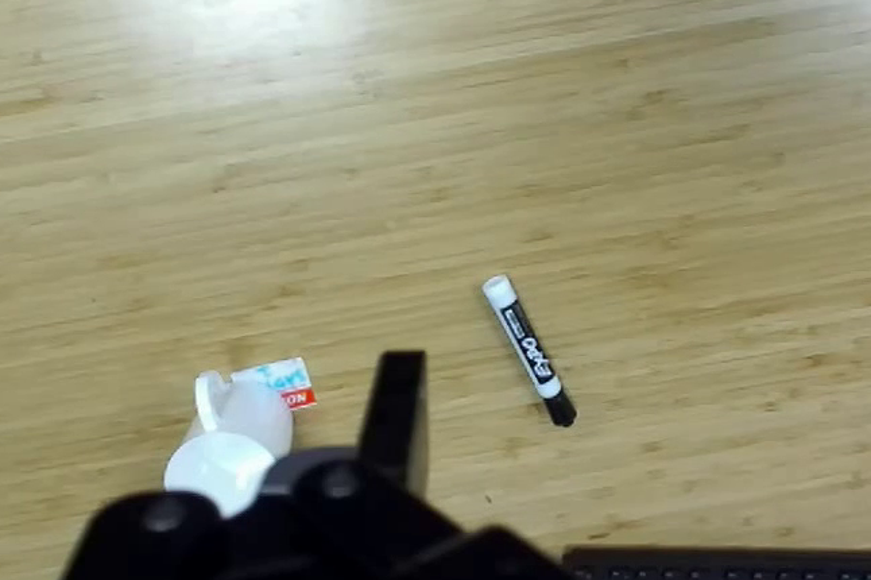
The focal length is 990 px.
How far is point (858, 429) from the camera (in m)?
0.732
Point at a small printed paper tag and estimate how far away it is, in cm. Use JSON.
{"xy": [285, 375], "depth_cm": 68.2}
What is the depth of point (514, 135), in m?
0.637
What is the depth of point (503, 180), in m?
0.646
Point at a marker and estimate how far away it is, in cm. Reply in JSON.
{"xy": [500, 294], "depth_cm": 65.1}
